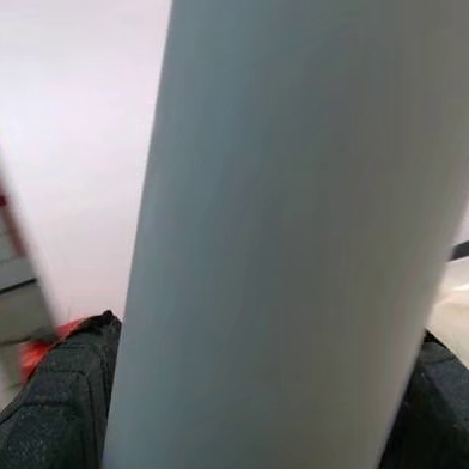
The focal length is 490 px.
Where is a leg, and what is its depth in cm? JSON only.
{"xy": [315, 263], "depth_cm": 5.5}
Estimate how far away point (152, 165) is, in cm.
6.3
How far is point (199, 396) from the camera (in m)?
0.057
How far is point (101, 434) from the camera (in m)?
0.075
